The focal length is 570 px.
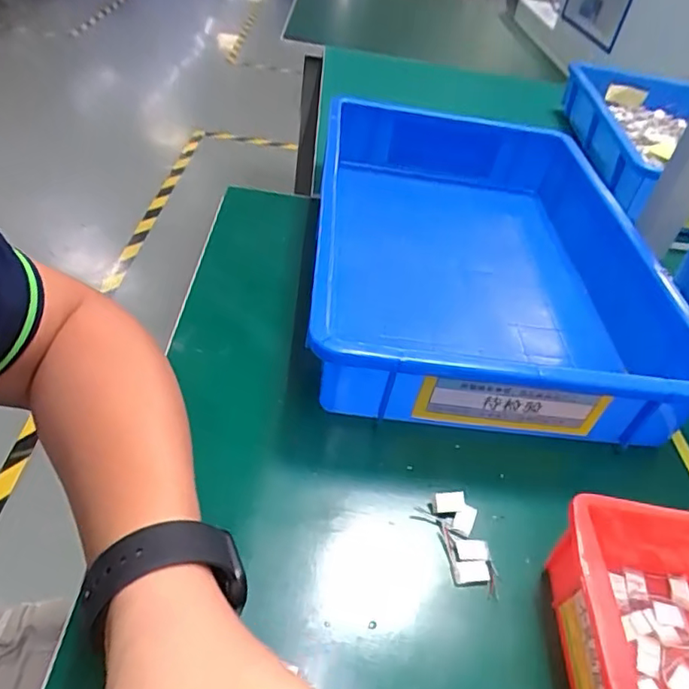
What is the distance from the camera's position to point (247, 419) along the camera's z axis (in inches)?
15.31

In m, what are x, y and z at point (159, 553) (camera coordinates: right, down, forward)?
(-0.073, 0.082, 0.222)

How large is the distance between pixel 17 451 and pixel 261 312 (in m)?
0.853

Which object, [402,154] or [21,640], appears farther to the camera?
[402,154]

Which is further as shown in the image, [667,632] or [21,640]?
[21,640]

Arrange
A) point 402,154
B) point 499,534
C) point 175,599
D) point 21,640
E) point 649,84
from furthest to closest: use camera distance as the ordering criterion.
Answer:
1. point 649,84
2. point 402,154
3. point 21,640
4. point 499,534
5. point 175,599

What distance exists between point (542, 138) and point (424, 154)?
12.4 centimetres

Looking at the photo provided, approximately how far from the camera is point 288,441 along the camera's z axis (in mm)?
382

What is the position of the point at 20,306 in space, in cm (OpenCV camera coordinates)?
(-16.5, -1.9, 28.9)

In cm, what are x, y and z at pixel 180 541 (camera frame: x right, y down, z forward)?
(-6.6, 8.0, 22.9)

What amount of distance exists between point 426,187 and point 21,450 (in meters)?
0.911

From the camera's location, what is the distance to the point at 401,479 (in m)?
0.370

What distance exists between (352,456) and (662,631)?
0.656ft

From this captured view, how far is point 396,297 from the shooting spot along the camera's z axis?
22.81 inches

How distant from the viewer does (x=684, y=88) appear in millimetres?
770

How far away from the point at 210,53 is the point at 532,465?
1867 mm

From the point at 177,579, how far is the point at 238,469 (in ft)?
0.461

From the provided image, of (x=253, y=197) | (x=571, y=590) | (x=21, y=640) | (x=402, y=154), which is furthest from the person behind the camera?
(x=402, y=154)

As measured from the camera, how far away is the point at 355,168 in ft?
2.047

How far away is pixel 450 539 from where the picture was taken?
342mm

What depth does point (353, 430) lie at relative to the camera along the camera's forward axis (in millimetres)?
396

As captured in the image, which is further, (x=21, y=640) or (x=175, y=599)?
(x=21, y=640)

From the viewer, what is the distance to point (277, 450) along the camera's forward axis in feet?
1.233
